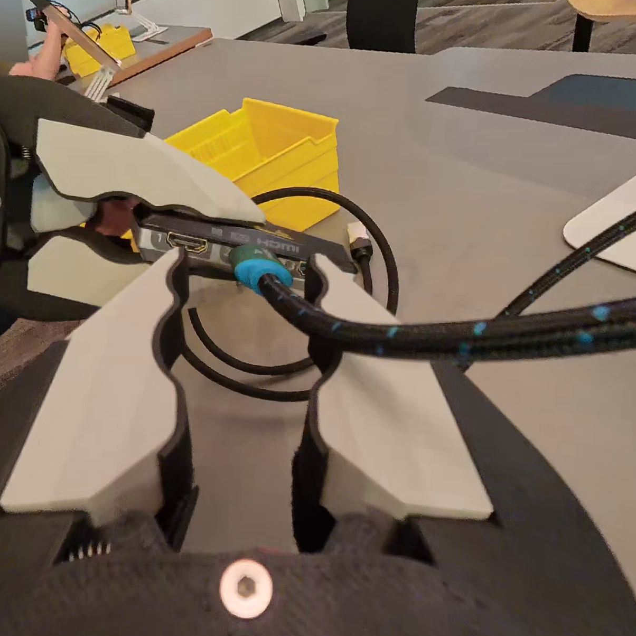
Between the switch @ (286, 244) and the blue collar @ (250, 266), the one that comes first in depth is the blue collar.
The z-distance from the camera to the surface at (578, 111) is 21.0 in.
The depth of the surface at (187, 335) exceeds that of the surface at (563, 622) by 13.4 in.
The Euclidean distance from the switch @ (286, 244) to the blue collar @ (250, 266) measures 1.3 in.
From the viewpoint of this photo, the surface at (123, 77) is 59.6 in away.
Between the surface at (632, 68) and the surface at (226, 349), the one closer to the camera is the surface at (226, 349).
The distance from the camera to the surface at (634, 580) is 9.0 in.
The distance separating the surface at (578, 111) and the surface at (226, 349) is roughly 19.0 in.
